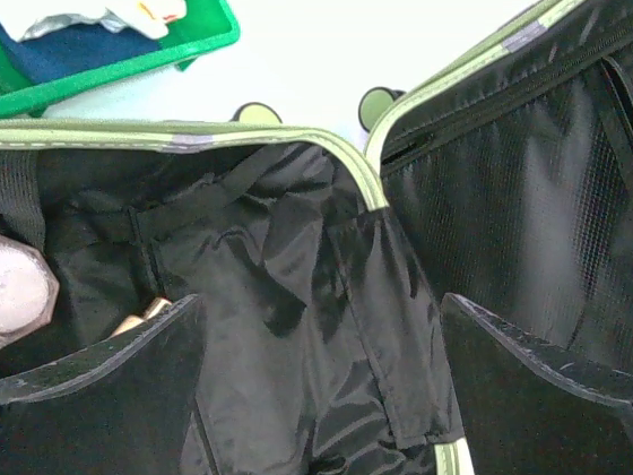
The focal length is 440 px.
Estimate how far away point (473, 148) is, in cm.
41.5
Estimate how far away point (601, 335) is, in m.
0.37
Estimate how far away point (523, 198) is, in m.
0.39
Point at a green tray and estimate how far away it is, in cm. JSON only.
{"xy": [96, 75], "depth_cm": 31.1}
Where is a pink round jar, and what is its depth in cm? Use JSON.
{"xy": [3, 293], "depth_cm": 26.4}
